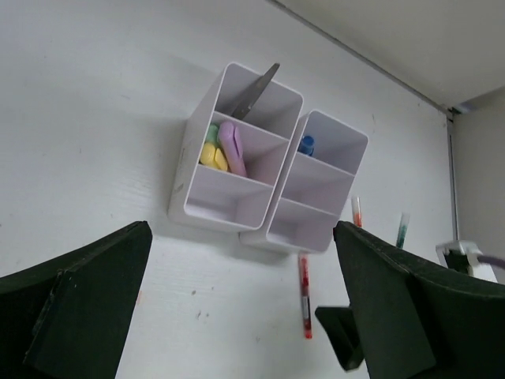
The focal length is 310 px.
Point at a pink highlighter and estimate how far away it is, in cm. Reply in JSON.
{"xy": [229, 136], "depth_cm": 30.5}
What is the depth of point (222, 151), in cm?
32.7
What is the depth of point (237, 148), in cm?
32.2
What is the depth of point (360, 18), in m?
0.569
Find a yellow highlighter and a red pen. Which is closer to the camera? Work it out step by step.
Yellow highlighter: at (213, 158), depth ≈ 31.1 cm
Red pen: at (308, 311), depth ≈ 44.0 cm
Comparison: 31.1 < 44.0
Answer: yellow highlighter
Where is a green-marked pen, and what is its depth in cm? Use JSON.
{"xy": [405, 216], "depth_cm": 60.3}
